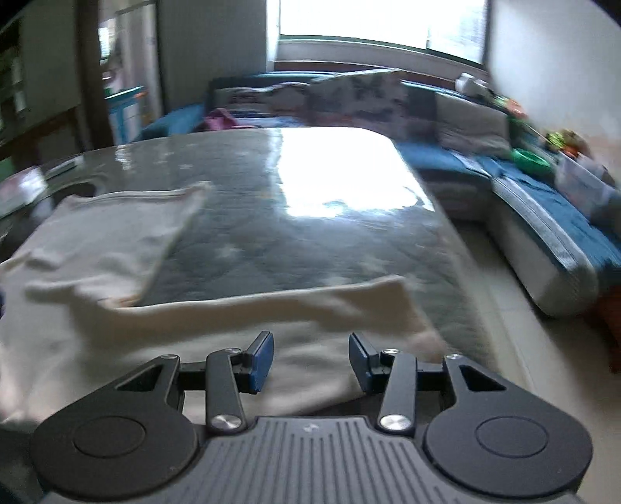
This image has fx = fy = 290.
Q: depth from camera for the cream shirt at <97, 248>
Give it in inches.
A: 9.9 in
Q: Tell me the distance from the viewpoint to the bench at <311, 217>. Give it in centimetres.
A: 30.8 cm
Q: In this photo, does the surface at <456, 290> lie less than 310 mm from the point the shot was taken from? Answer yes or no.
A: Yes
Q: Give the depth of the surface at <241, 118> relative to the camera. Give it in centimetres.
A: 155.3 cm
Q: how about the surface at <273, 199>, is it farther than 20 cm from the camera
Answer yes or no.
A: Yes
